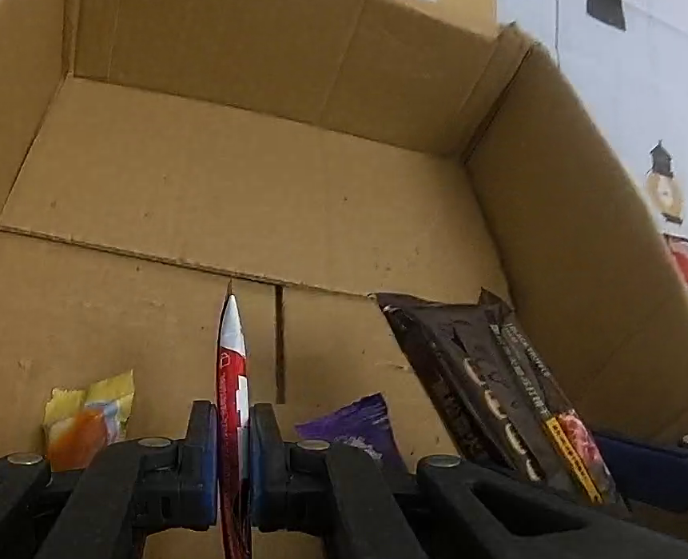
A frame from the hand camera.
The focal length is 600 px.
Which object has the greater depth, the box @ (220,3) or the purple wrapper @ (344,419)?
Answer: the box
Need depth of the thin red sachet @ (233,371) from the camera.
Answer: 14.9 cm
Let me know the depth of the yellow candy @ (89,415).
Answer: 17.8 cm
